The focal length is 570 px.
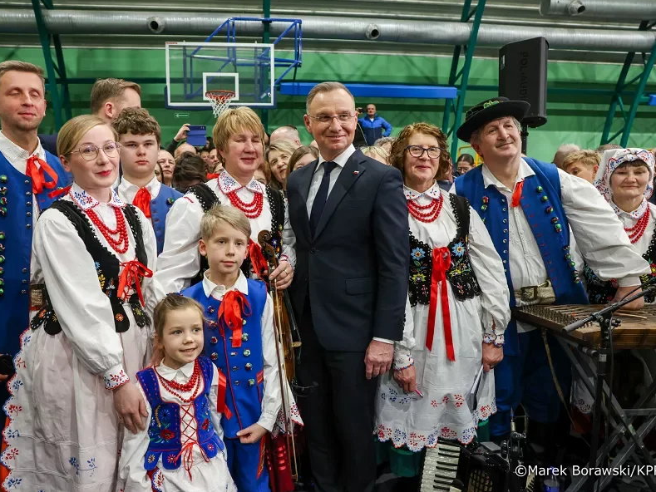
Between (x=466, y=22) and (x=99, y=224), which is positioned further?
(x=466, y=22)

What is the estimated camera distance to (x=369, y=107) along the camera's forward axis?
897 centimetres

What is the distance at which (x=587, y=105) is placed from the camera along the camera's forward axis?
11324 millimetres

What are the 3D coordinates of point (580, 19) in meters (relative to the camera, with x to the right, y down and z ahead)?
(4.51, -4.05, 10.34)

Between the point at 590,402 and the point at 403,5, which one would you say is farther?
the point at 403,5

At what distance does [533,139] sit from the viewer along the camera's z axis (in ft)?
37.1

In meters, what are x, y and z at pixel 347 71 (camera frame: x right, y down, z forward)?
(0.35, -3.12, 10.19)

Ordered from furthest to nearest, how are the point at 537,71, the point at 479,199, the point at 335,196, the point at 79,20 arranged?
the point at 79,20 → the point at 537,71 → the point at 479,199 → the point at 335,196

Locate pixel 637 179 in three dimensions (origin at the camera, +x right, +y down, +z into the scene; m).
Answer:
(1.64, -0.35, 3.07)

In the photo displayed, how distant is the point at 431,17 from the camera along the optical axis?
999cm

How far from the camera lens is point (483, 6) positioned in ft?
29.8

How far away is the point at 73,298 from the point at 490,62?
34.0ft

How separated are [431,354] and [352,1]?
27.6ft

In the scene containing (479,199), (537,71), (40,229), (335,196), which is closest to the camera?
(40,229)

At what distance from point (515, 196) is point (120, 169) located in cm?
209

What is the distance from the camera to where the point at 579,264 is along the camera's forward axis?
10.0ft

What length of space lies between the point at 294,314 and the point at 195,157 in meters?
2.13

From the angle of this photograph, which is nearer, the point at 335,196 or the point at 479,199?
the point at 335,196

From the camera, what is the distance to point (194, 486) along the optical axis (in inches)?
85.2

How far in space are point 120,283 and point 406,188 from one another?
140 cm

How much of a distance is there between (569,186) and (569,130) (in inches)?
367

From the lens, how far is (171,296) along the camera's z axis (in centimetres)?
222

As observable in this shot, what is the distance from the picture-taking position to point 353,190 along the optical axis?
2.47 m
